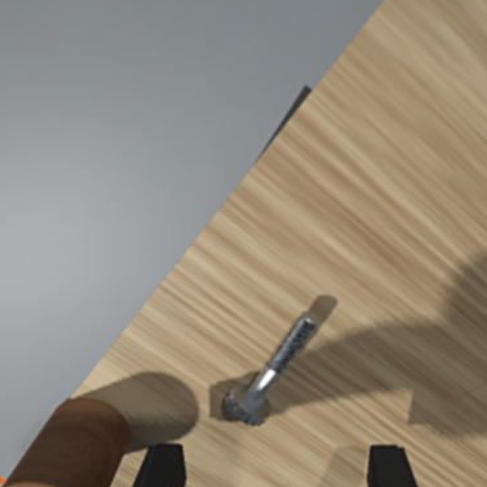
Query: Right or left: which way to slide the gripper toward the cylinder near (63, 478)?
Result: Left
Query: How much more must the gripper move forward for its fingers to be level with the bolt near (254, 397) (centimeters)?
Result: 1.3 cm
Query: gap between jaw tips and the spot at pixel (255, 199) (centimeters)?
Result: 7.5 cm
